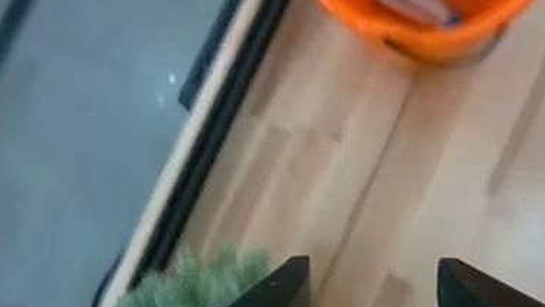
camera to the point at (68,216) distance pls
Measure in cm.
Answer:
Roughly 142.5 cm.
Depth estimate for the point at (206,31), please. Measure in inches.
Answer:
Roughly 55.1 in.
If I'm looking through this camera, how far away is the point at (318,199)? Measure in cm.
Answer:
The point at (318,199) sits about 41.5 cm away.
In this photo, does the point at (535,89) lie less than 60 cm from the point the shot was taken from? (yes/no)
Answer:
yes
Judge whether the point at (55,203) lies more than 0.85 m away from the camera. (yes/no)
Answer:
yes
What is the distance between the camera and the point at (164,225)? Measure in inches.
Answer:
Maybe 17.1 in.
